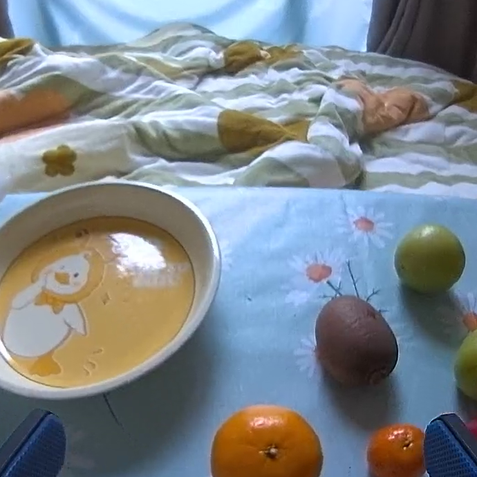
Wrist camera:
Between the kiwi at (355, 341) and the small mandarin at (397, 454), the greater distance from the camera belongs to the kiwi.
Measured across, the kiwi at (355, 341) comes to 5.2 cm.
